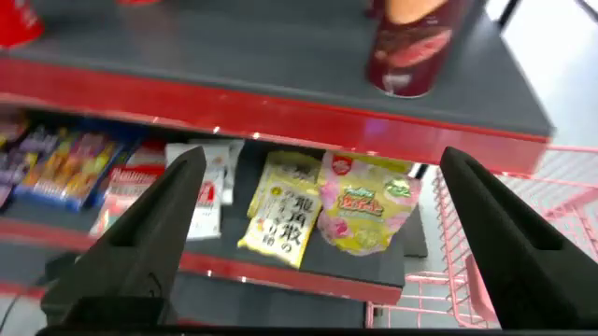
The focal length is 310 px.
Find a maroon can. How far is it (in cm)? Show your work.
Position in the image: (420, 22)
Endpoints: (377, 32), (446, 52)
Size in the image = sqrt((446 - 377)^2 + (52 - 32)^2) = 72 px
Physical size: about 5.7 cm
Depth = focal length * physical size / size in the image = 310 * 5.7 / 72 = 24.5 cm
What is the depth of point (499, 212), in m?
0.09
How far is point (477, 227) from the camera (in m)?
0.10
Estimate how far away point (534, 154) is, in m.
0.27
